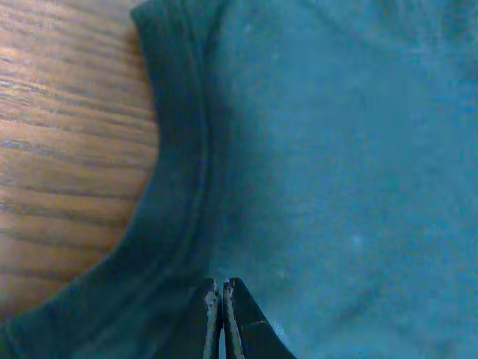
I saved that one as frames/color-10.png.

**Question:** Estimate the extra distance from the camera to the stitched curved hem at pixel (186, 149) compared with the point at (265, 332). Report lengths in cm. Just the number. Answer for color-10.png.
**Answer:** 6.8

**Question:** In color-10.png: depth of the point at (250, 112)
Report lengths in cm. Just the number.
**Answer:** 14.4

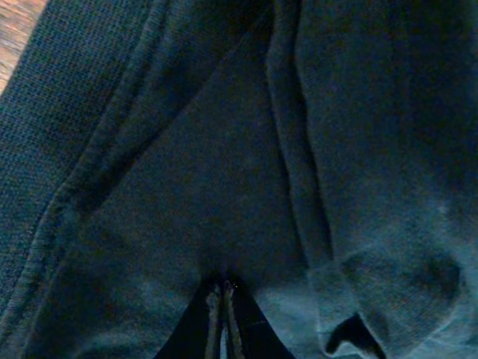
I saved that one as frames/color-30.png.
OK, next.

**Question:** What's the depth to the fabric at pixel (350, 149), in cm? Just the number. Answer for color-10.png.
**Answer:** 16.8

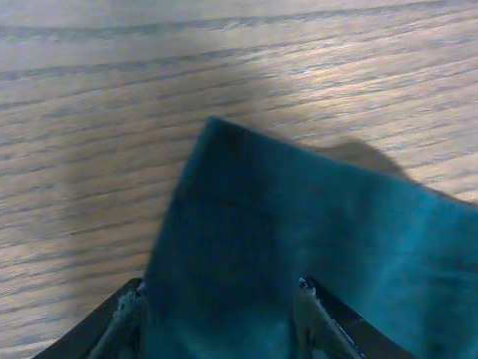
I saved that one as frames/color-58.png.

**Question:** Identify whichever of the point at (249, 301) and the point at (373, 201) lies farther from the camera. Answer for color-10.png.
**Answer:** point at (373, 201)

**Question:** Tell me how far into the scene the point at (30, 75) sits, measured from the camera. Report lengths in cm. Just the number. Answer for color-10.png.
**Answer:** 11.1

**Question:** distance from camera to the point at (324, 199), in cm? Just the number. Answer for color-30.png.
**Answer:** 9.2

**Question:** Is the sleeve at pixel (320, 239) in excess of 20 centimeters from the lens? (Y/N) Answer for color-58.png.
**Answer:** N

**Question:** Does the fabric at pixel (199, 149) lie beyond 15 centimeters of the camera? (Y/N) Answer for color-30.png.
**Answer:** N

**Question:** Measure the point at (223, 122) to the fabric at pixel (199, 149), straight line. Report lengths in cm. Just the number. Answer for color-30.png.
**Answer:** 0.9

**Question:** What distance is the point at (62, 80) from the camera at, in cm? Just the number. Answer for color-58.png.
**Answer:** 11.5

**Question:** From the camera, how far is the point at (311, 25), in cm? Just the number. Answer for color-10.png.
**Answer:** 16.4

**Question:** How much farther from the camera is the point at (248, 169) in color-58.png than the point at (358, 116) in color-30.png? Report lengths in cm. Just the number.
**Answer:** 3.2

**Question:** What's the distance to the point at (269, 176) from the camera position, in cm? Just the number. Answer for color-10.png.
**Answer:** 14.5

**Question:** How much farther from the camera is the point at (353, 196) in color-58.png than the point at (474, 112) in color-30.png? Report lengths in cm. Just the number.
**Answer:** 3.0

